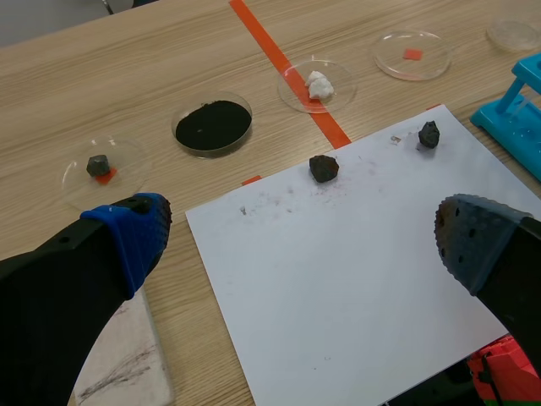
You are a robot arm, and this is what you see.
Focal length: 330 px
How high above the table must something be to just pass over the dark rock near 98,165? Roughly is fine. 22 millimetres.
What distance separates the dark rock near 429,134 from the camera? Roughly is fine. 319 millimetres.
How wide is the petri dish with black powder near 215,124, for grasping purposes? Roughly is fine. 89 millimetres.
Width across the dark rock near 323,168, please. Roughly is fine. 26 millimetres.
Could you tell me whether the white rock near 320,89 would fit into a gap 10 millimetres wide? No.
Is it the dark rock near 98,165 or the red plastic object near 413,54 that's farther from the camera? The red plastic object.
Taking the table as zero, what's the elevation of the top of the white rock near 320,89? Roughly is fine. 15 millimetres.
